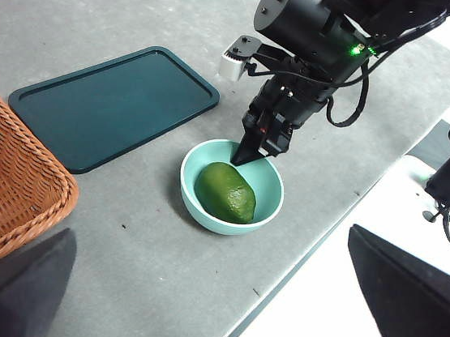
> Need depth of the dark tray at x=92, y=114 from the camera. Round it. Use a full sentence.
In this image, the depth of the dark tray is roughly 0.51 m.
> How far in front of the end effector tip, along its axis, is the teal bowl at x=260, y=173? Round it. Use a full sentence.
Projected onto the approach axis, the distance from the fingertips to the teal bowl comes to 0.31 m.
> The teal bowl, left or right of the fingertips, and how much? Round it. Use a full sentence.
The lateral offset of the teal bowl from the gripper fingertips is 0.06 m right.
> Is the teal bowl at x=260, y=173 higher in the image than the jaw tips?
Yes.
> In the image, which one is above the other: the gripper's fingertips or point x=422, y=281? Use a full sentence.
In the image, the gripper's fingertips are above point x=422, y=281.
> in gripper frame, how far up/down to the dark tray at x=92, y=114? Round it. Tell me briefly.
The gripper should go 0.06 m down.
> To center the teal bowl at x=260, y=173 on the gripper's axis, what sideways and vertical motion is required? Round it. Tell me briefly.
Go 0.06 m right and 0.12 m down.
